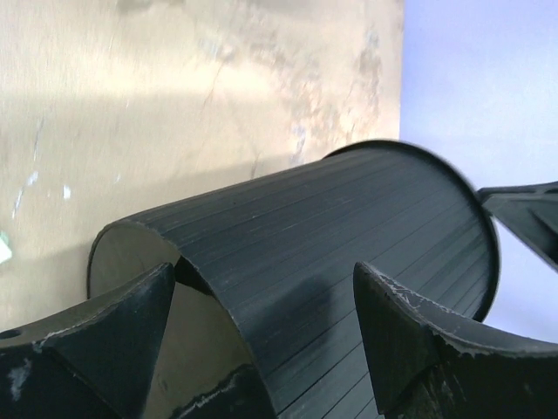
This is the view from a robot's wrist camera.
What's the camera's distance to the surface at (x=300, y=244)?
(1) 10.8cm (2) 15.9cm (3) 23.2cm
2
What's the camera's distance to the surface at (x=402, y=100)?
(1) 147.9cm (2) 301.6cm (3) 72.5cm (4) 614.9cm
3
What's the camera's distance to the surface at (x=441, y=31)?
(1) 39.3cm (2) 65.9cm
2
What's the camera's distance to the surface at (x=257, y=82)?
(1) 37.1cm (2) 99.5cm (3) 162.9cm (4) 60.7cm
1
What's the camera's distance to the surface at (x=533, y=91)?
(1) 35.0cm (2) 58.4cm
2
